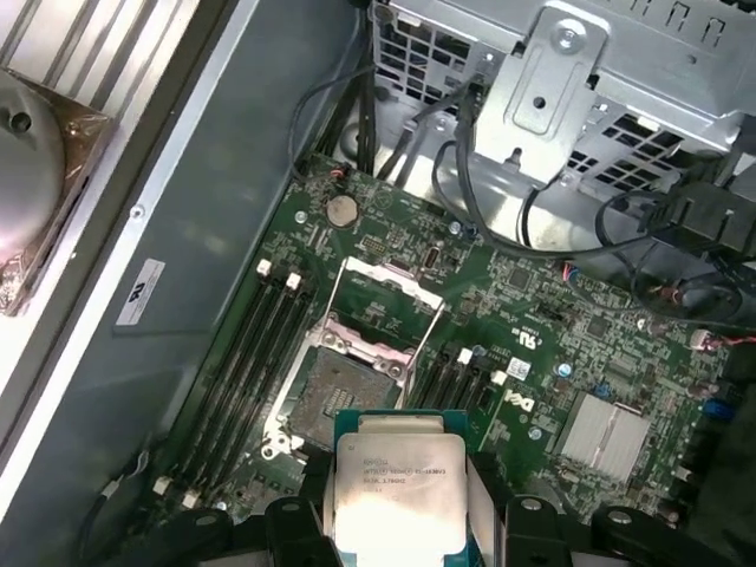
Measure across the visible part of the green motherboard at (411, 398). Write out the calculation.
Actual size ≈ 29.7 cm
Endpoints: (228, 315), (653, 509)
Apparent size = √((653 − 228)² + (509 − 315)²) = 467 px
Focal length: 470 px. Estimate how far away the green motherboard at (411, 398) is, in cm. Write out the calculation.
Depth = focal length × actual size ÷ apparent size = 470 × 29.7 ÷ 467 = 29.9 cm
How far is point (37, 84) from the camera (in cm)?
33.2
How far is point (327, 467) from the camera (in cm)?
14.2
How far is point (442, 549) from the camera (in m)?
0.152
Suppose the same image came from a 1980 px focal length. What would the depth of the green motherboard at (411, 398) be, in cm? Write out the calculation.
Depth = focal length × actual size ÷ apparent size = 1980 × 29.7 ÷ 467 = 125.9 cm
